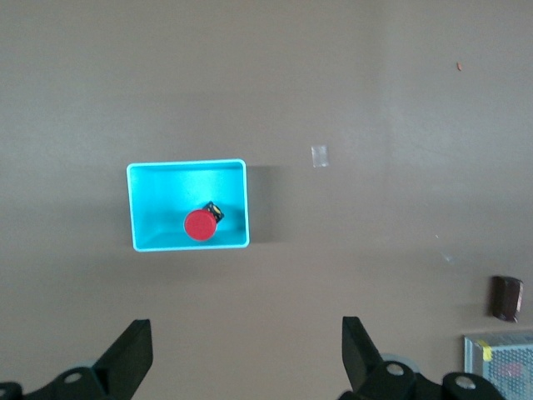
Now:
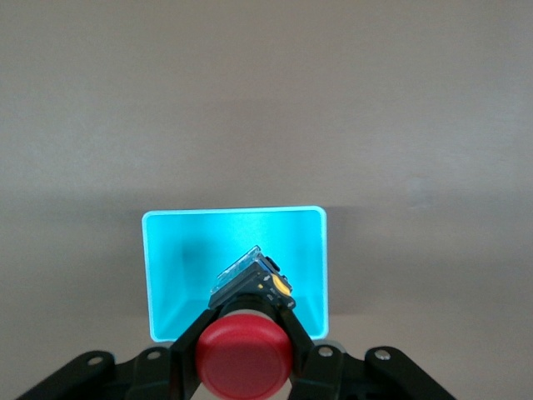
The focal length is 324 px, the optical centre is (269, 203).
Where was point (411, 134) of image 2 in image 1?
[314, 115]
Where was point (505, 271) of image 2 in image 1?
[381, 210]
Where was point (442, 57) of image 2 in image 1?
[333, 62]
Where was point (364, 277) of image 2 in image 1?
[284, 215]
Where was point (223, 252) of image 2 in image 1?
[185, 198]
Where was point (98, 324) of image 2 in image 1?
[97, 252]
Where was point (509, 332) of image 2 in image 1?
[385, 252]
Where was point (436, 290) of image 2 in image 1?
[334, 224]
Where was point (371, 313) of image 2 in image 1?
[290, 241]
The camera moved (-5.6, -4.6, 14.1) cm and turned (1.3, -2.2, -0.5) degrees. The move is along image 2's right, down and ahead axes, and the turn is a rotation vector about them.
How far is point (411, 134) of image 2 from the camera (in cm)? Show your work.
Same point in image 1: (314, 115)
Lens distortion: small
Corrected for the turn = (314, 115) rotated by (-1.3, 2.2, 0.5) degrees = (327, 123)
Parallax in x = 327 - 411 = -84 px
Pixels from centre = 327 - 269 = 58 px
Depth = (focal length × move right - pixels from centre × move ahead) / parallax = (324 × (-5.6) - 58 × 14.1) / (-84) = (-1814.4 - 817.8) / (-84) = -2632.2 / (-84) = 31.3 cm
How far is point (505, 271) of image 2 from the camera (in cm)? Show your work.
Same point in image 1: (381, 210)
Lens distortion: small
Corrected for the turn = (381, 210) rotated by (-1.3, 2.2, 0.5) degrees = (395, 219)
Parallax in x = 395 - 505 = -110 px
Pixels from centre = 395 - 269 = 126 px
Depth = (focal length × move right - pixels from centre × move ahead) / parallax = (324 × (-5.6) - 126 × 14.1) / (-110) = (-1814.4 - 1776.6) / (-110) = -3591 / (-110) = 32.6 cm
